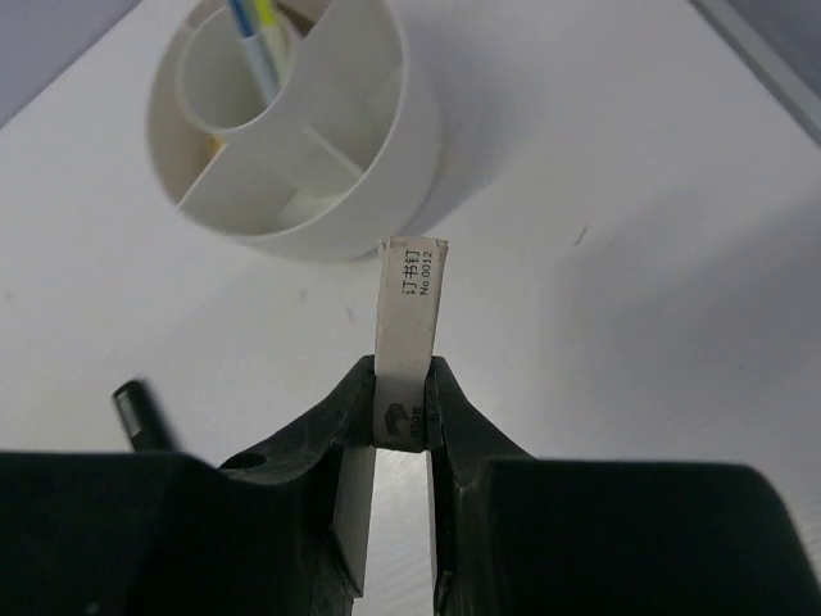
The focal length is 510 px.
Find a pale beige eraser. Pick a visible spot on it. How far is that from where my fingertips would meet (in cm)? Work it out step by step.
Where the fingertips would meet: at (402, 369), depth ≈ 14.9 cm
Pale beige eraser: at (412, 259), depth ≈ 12.9 cm
Forward = object depth − fingertip depth = 12.9 − 14.9 = -2.0 cm
Right of the fingertips ≈ 0.3 cm
Down from the fingertips ≈ -3.0 cm
Straight-line distance = √(forward² + right² + down²) = √((-2.0)² + 0.3² + (-3.0)²) = 3.6 cm
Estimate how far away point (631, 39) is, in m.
0.295
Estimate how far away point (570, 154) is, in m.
0.297
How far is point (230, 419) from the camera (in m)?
0.341
